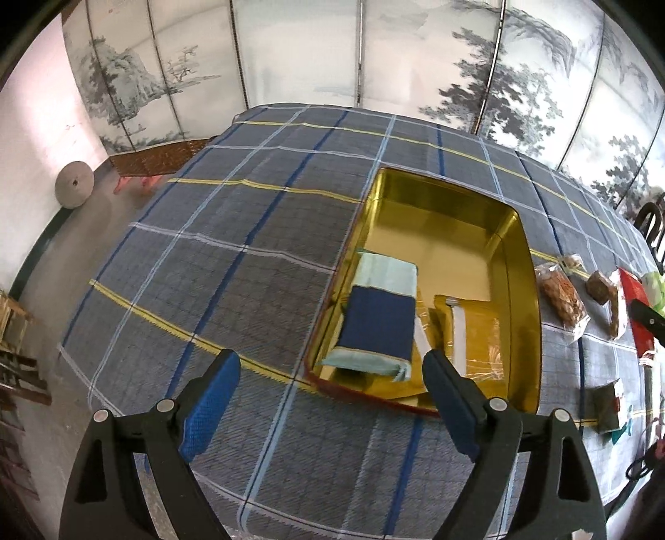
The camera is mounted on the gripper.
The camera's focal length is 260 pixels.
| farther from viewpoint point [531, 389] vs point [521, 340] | Point [521, 340] |
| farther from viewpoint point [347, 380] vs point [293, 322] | Point [293, 322] |
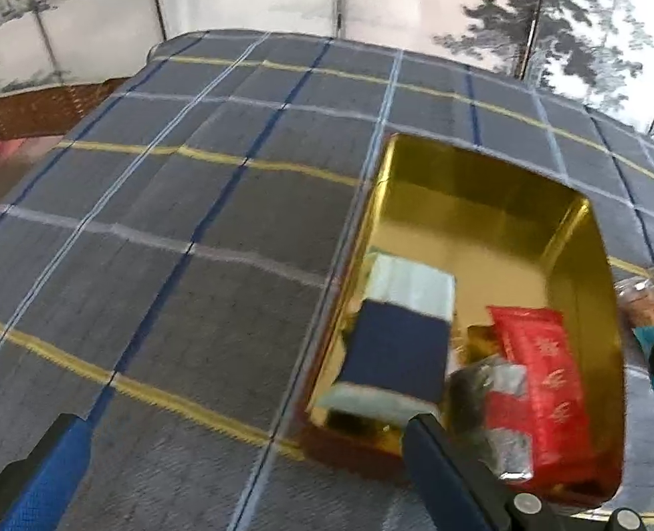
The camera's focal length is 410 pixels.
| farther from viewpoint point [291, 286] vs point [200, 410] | Point [291, 286] |
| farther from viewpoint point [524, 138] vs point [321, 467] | Point [524, 138] |
